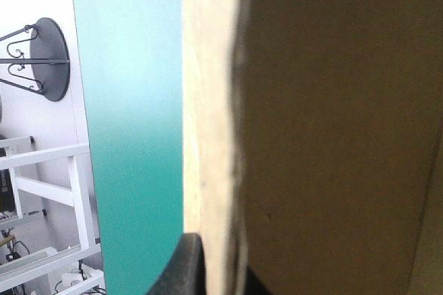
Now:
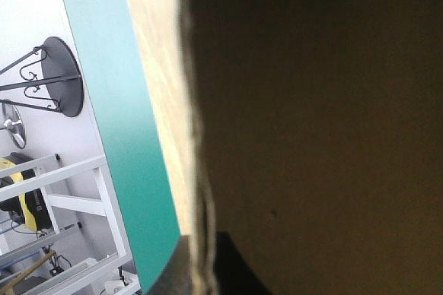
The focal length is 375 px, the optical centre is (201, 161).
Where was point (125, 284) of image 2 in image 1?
[84, 278]
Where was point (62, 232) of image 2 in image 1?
[25, 217]
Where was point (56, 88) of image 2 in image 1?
[42, 70]
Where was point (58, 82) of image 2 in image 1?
[45, 64]
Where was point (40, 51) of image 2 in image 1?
[31, 30]
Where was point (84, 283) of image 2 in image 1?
[40, 273]
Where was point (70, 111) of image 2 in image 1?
[52, 95]
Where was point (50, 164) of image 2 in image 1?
[23, 146]
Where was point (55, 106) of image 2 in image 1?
[37, 88]
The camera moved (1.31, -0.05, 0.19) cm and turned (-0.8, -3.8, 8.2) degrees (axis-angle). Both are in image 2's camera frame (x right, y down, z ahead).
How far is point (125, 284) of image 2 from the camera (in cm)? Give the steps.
Match in image 1: (84, 278)
Lens distortion: small
Corrected for the turn = (84, 278) rotated by (0.8, 3.8, -8.2) degrees = (128, 284)
Parallax in x = 128 - 125 = 3 px, too small to triangulate
Estimated depth ≈ 192.3 cm
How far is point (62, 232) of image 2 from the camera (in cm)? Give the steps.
Match in image 1: (25, 217)
Lens distortion: small
Corrected for the turn = (25, 217) rotated by (0.8, 3.8, -8.2) degrees = (64, 232)
Parallax in x = 64 - 62 = 2 px, too small to triangulate
Estimated depth ≈ 252.3 cm
